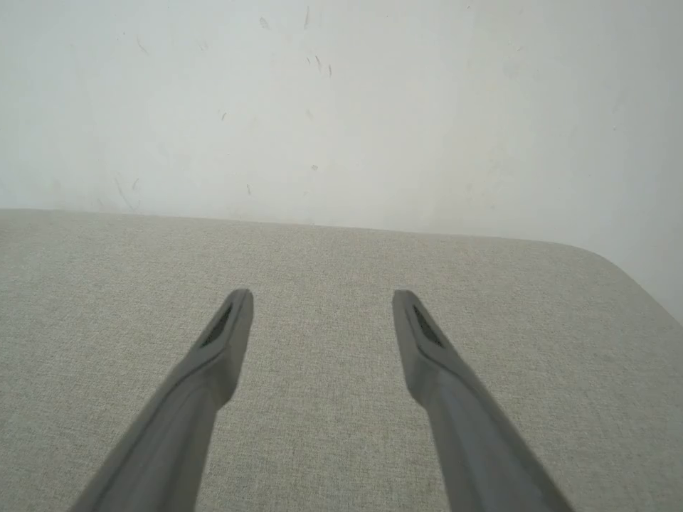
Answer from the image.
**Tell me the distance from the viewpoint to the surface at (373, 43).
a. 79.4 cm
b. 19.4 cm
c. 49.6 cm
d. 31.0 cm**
c. 49.6 cm

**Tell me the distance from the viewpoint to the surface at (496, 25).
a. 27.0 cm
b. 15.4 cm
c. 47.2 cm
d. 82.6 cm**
c. 47.2 cm

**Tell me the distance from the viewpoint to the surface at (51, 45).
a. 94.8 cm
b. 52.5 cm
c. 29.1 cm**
b. 52.5 cm

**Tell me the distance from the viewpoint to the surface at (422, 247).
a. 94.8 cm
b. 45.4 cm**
b. 45.4 cm

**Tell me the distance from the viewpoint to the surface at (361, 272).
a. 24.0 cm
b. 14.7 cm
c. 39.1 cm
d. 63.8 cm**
c. 39.1 cm

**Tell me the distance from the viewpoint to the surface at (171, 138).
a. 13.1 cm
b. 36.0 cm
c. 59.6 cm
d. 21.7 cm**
c. 59.6 cm

